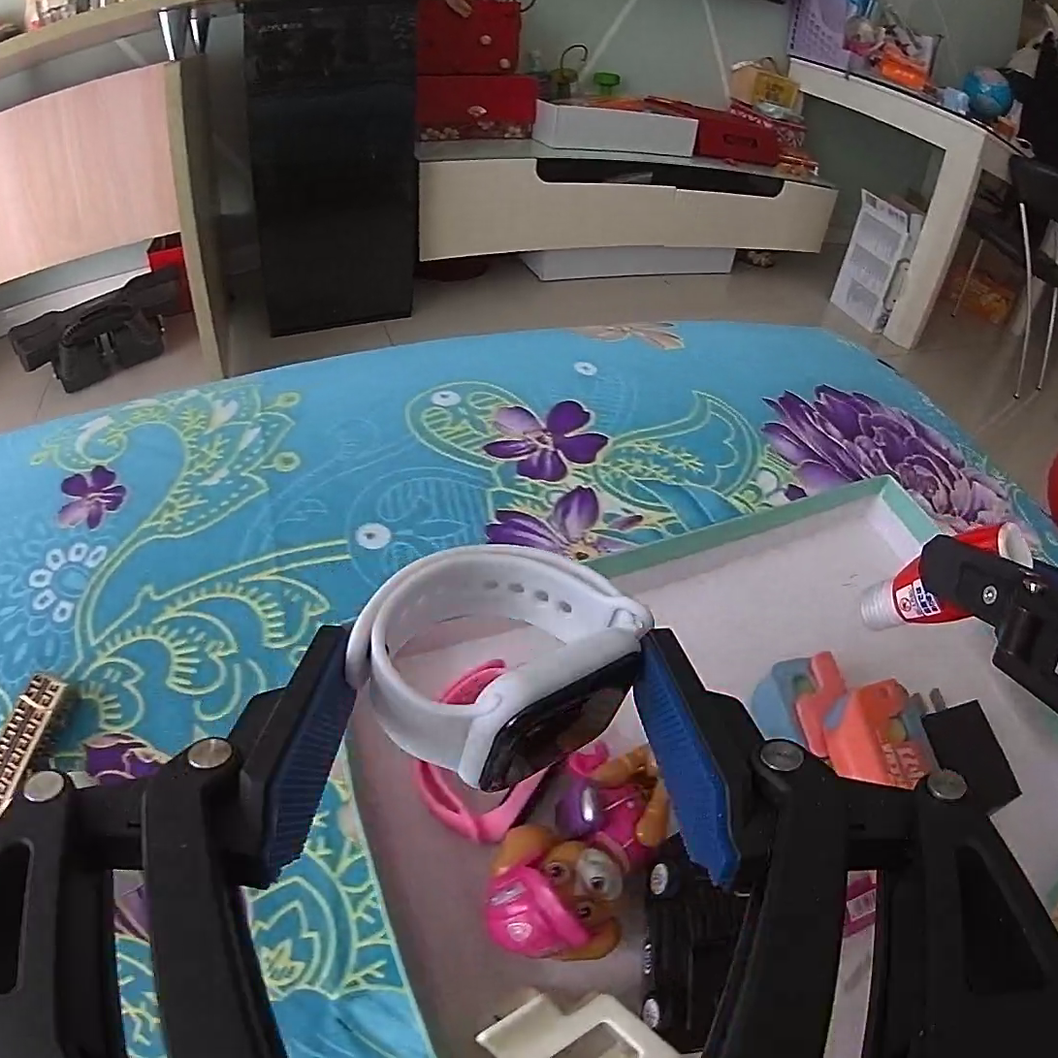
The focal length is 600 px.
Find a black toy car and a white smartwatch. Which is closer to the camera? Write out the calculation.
Black toy car: pixel (690, 919), depth ≈ 13.2 cm
White smartwatch: pixel (551, 705), depth ≈ 9.9 cm
Depths: 9.9 < 13.2
Closer: white smartwatch
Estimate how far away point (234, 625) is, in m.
0.23
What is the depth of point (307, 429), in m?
0.31
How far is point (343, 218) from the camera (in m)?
1.08
